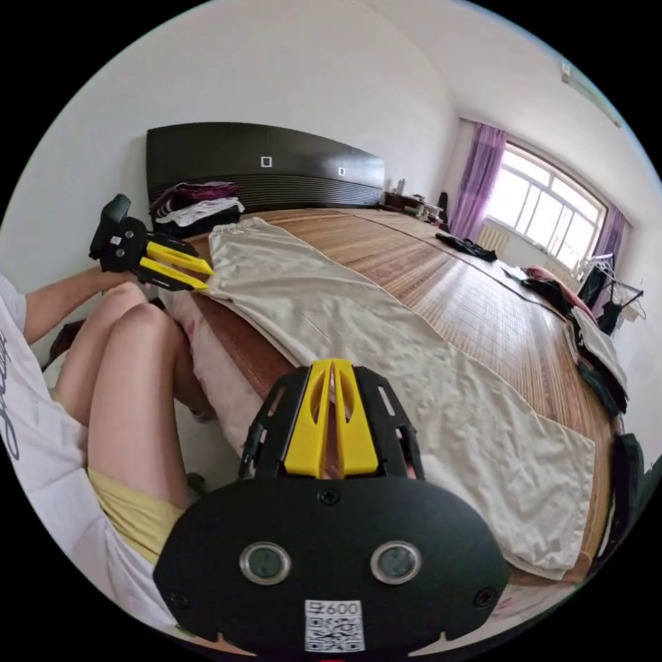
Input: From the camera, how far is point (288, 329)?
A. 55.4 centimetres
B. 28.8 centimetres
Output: A
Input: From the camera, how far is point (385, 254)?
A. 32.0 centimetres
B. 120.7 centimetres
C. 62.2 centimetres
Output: B
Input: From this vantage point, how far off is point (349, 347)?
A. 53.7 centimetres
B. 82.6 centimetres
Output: A
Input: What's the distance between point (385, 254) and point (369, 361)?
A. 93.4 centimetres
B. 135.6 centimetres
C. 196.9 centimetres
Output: A
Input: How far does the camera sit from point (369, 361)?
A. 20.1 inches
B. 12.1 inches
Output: A
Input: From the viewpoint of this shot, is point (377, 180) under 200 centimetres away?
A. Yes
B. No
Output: B
